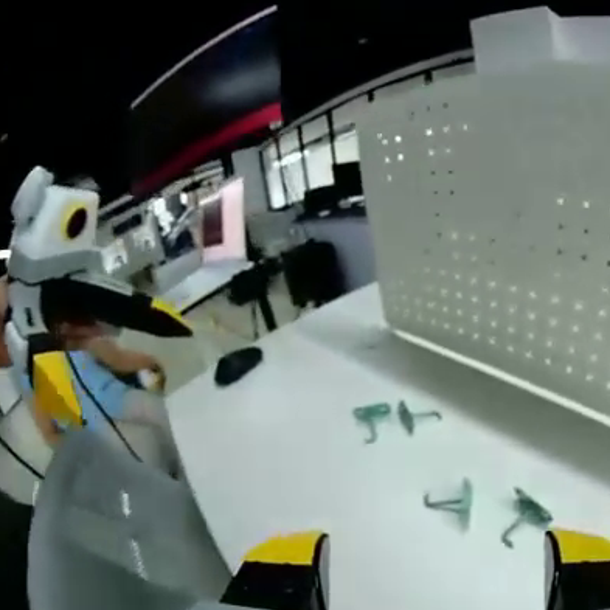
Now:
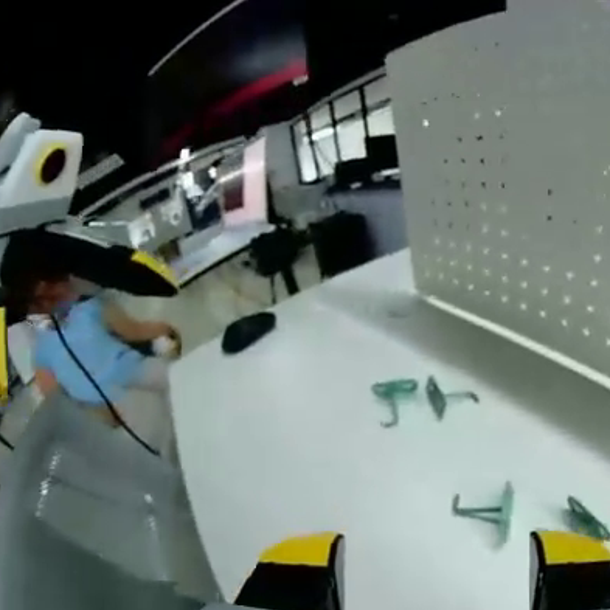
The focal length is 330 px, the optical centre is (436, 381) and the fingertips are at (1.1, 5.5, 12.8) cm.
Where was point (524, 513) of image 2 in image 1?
[483, 505]
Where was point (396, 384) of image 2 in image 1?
[373, 408]
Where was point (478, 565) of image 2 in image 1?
[448, 557]
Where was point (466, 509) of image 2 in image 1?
[435, 502]
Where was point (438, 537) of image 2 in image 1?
[412, 533]
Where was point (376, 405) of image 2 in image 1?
[356, 427]
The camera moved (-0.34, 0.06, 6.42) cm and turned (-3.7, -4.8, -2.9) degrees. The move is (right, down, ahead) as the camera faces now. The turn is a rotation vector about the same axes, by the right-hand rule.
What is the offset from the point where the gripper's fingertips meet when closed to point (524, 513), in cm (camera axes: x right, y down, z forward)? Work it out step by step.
Same point in image 1: (483, 505)
Lens distortion: too large to triangulate
Estimated depth ≈ 21.5 cm
Right of the camera ≈ 6.2 cm
Down from the camera ≈ 9.4 cm
Offset = (right, down, depth) − fingertips = (6.2, 9.4, 21.5) − (1.1, 5.5, 12.8) = (5.1, 3.9, 8.7) cm
Between the fingers? no
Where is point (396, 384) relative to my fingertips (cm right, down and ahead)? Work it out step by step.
Same point in image 1: (373, 408)
Lens distortion: small
Corrected for the turn = (373, 408) rotated by (3.7, 4.8, 2.9) degrees = (401, 384)
Disparity in x = 401 − 396 = 5 px, too small to triangulate
Estimated depth ≈ 31.2 cm
Right of the camera = (x − centre x) × depth ÷ focal length = (396 − 436) × 31.2 ÷ 330 = -3.8 cm
Down from the camera = (y − centre y) × depth ÷ focal length = (384 − 381) × 31.2 ÷ 330 = 0.3 cm
Offset = (right, down, depth) − fingertips = (-3.8, 0.3, 31.2) − (1.1, 5.5, 12.8) = (-4.9, -5.2, 18.4) cm
Between the fingers? no
